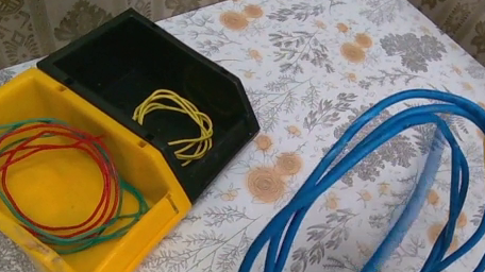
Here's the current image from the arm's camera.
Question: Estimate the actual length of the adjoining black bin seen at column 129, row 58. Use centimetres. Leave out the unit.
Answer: 18.2

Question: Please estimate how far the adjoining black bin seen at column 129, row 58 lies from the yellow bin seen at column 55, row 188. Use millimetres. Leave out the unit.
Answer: 170

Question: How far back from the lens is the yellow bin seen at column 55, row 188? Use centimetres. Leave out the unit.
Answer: 38.7

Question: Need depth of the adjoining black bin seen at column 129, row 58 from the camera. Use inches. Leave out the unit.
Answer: 18.4

